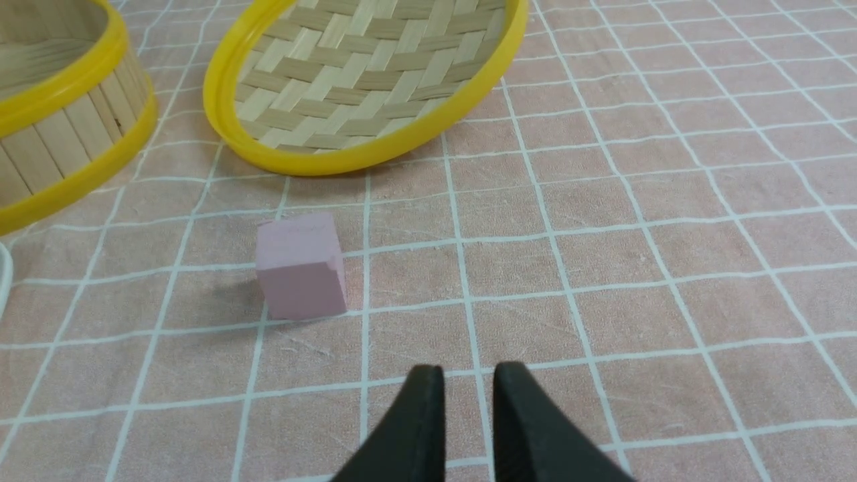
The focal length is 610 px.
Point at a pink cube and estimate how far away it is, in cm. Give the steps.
Pixel: (298, 252)
Endpoints: (292, 217), (307, 319)
Span in pixels = √((307 - 292)² + (319 - 217)²) = 103 px
Physical span ≈ 4.7 cm
Depth = focal length · physical span / span in pixels = 610 · 4.7 / 103 = 27.8 cm
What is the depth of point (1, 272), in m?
0.282
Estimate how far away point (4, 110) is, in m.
0.316
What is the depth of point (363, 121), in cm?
38.0
